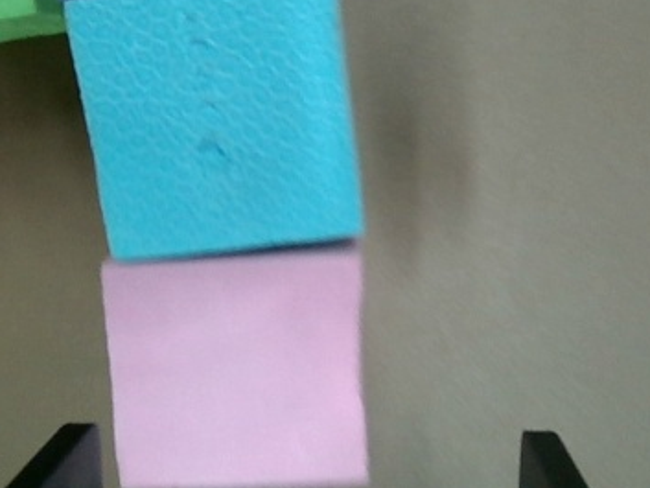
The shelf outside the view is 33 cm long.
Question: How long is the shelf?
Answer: 33 cm

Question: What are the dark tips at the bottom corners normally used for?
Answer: They are gripper fingers, used for grasping and holding objects.

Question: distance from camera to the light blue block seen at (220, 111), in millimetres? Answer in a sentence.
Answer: The camera's distance to the light blue block seen at (220, 111) comes out to 156 mm.

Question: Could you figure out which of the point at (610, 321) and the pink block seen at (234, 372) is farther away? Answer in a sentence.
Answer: In this photo, of the point at (610, 321) and the pink block seen at (234, 372), the more distant one is the point at (610, 321).

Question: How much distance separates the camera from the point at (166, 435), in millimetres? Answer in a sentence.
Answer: The distance from the camera to the point at (166, 435) is 167 mm.

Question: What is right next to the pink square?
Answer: The blue textured square

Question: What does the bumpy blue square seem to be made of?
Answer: Textured foam or leather-like material

